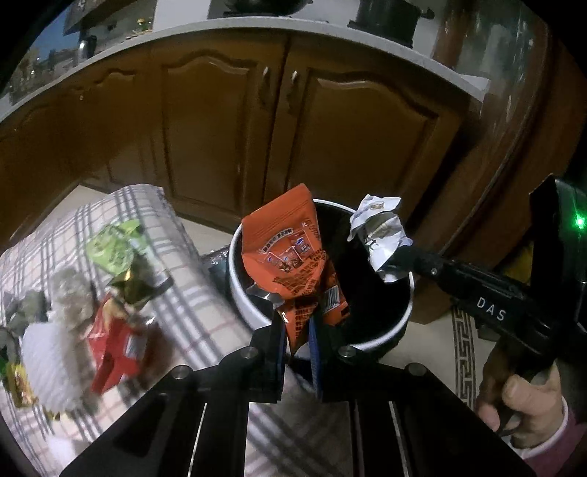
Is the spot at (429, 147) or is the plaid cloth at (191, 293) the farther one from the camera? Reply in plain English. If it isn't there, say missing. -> It would be the spot at (429, 147).
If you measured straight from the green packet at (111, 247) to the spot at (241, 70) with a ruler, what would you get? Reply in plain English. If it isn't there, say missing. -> approx 19.6 inches
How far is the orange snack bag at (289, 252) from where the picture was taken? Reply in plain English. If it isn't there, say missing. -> Close to 4.6 inches.
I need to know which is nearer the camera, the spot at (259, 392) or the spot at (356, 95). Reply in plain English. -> The spot at (259, 392) is closer.
